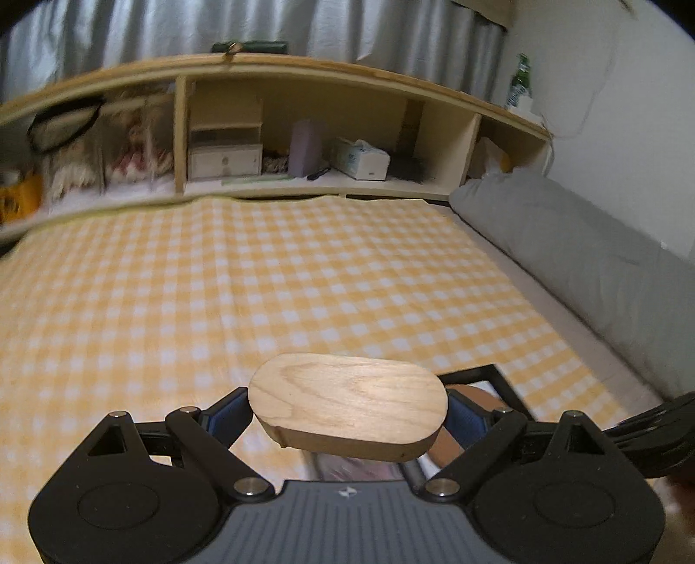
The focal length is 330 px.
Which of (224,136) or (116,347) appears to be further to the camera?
(224,136)

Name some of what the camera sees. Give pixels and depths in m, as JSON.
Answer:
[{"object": "checked cloth", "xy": [261, 281], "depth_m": 0.441}, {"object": "wooden oval block", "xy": [350, 401], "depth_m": 0.121}]

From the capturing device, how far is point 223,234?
1.613ft

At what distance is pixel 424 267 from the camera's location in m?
0.539

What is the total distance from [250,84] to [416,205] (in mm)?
505

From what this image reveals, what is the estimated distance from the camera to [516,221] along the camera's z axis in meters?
0.631

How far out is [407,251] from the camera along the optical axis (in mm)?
566

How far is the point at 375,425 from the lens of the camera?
0.358ft

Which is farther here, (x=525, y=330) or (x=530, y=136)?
(x=530, y=136)

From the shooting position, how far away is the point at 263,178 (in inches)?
26.69

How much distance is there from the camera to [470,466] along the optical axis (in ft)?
0.218

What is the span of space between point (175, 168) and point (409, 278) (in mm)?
488

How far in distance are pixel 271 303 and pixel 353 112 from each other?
69.3 centimetres

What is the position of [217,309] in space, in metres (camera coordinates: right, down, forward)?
(-0.160, -0.008, 0.384)

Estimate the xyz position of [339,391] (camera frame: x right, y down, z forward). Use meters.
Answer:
(-0.003, 0.030, 0.126)

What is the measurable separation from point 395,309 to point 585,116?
918mm

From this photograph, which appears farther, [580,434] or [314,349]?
[314,349]

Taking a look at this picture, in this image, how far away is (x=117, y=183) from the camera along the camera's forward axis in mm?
539
